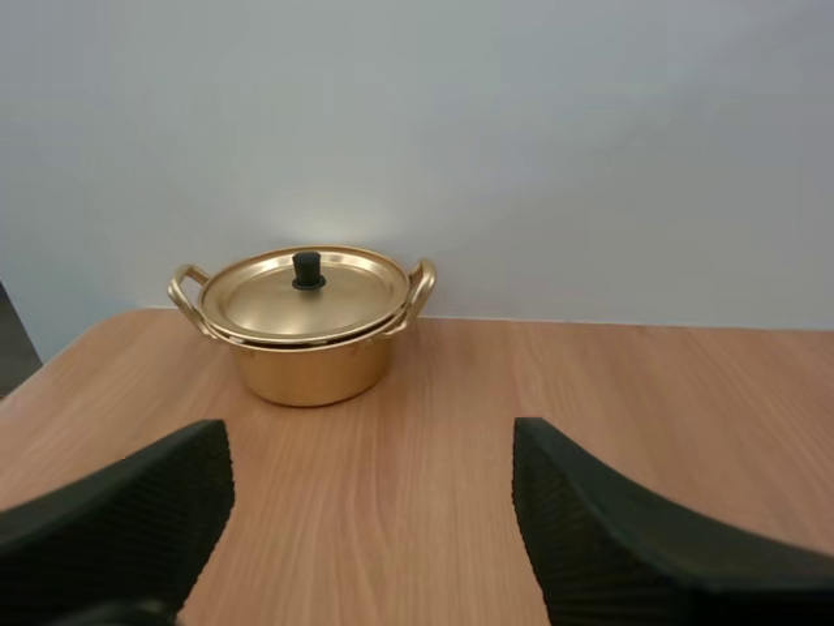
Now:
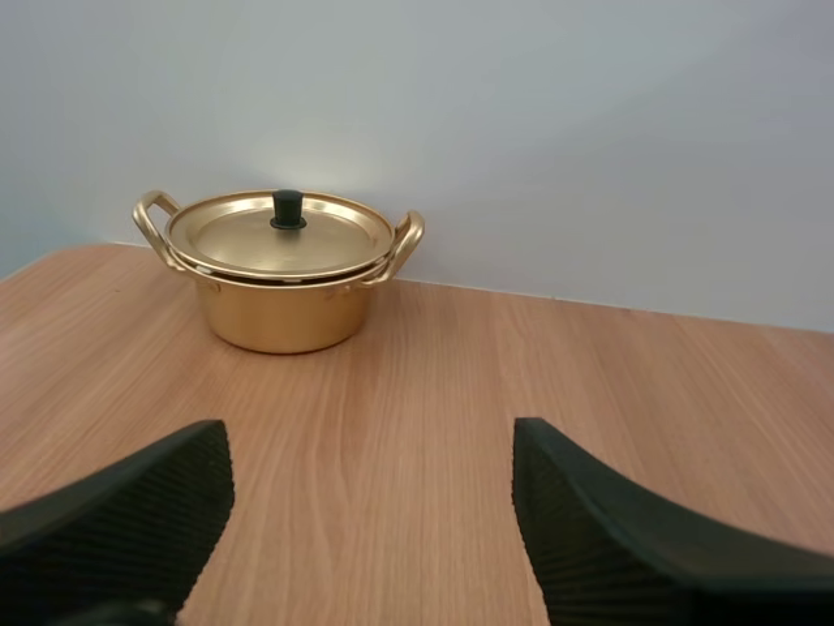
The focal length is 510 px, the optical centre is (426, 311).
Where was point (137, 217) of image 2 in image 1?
[171, 292]
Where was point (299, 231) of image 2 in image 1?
[319, 290]
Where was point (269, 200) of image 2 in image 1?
[291, 258]
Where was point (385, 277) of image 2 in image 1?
[403, 325]
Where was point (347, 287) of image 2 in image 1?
[369, 340]
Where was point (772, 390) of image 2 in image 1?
[790, 398]
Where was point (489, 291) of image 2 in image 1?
[505, 321]
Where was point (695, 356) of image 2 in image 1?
[711, 369]
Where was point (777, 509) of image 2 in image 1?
[799, 523]
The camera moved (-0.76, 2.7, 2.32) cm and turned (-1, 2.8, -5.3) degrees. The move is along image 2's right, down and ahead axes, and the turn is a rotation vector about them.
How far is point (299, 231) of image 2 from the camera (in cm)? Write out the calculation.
In image 1: (319, 290)
Lens distortion: small
Corrected for the turn = (319, 290) rotated by (1, -2.8, 5.3) degrees = (295, 270)
Parallax in y = 270 - 231 = 39 px
Pixels from centre = 270 - 311 = -41 px
Depth = (focal length * move down - pixels from centre * move ahead) / parallax = (510 * 2.7 - (-41) * 2.32) / 39 = (1377 - (-95.12)) / 39 = 1472.12 / 39 = 37.7 cm
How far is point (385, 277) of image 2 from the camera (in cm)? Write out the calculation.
In image 1: (403, 325)
Lens distortion: small
Corrected for the turn = (403, 325) rotated by (1, -2.8, 5.3) degrees = (377, 313)
Parallax in y = 313 - 277 = 36 px
Pixels from centre = 313 - 311 = 2 px
Depth = (focal length * move down - pixels from centre * move ahead) / parallax = (510 * 2.7 - 2 * 2.32) / 36 = (1377 - 4.64) / 36 = 1372.36 / 36 = 38.1 cm
